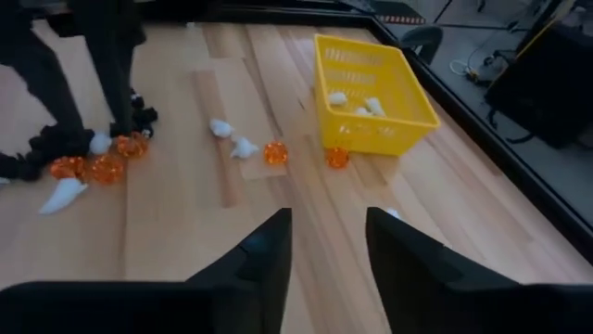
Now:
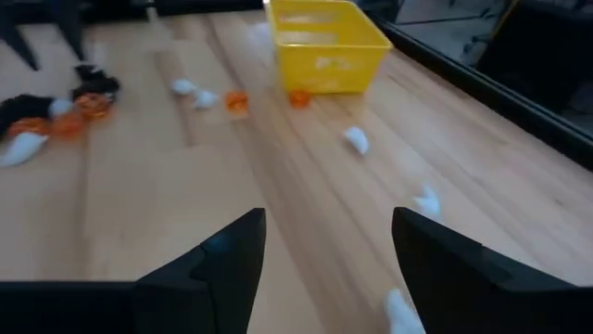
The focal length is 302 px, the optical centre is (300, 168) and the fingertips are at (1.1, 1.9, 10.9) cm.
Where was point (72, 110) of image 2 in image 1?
[111, 151]
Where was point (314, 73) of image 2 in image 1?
[355, 136]
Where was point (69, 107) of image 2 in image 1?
[108, 145]
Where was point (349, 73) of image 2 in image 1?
[390, 141]
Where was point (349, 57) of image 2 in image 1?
[394, 129]
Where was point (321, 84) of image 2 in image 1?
[359, 146]
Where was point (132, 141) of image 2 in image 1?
[170, 193]
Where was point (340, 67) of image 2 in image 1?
[382, 135]
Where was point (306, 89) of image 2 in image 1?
[343, 147]
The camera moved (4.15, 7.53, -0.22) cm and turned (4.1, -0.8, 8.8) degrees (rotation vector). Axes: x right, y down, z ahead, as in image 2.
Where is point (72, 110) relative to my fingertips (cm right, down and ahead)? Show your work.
Same point in image 1: (111, 151)
Lens distortion: small
Without the rotation = (111, 151) rotated by (-4.1, 0.8, -8.8) degrees = (118, 201)
Shift in y = 201 - 110 = 91 px
Pixels from centre = 201 - 168 = 33 px
Depth = (focal length * move down - pixels from centre * move ahead) / shift = (302 * 7.53 - 33 * (-0.22)) / 91 = (2274.06 - (-7.26)) / 91 = 2281.32 / 91 = 25.1 cm
Right of the camera ~ -19.2 cm
Down from the camera ~ -4.8 cm
From the fingertips = (right, down, depth) - fingertips = (-19.2, -4.8, 25.1) - (1.1, 1.9, 10.9) = (-20.3, -6.7, 14.2) cm
Between the fingers? no
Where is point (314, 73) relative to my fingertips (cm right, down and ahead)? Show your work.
Same point in image 1: (355, 136)
Lens distortion: small
Without the rotation = (355, 136) rotated by (-4.1, 0.8, -8.8) degrees = (355, 149)
Shift in y = 149 - 73 = 76 px
Pixels from centre = 149 - 168 = -19 px
Depth = (focal length * move down - pixels from centre * move ahead) / shift = (302 * 7.53 - (-19) * (-0.22)) / 76 = (2274.06 - 4.18) / 76 = 2269.88 / 76 = 29.9 cm
Right of the camera = (x - centre x) * depth / focal length = (314 - 300) * 29.9 / 302 = 1.4 cm
Down from the camera = (y - centre y) * depth / focal length = (73 - 168) * 29.9 / 302 = -9.4 cm
From the fingertips = (right, down, depth) - fingertips = (1.4, -9.4, 29.9) - (1.1, 1.9, 10.9) = (0.3, -11.3, 19.0) cm
Between the fingers? no
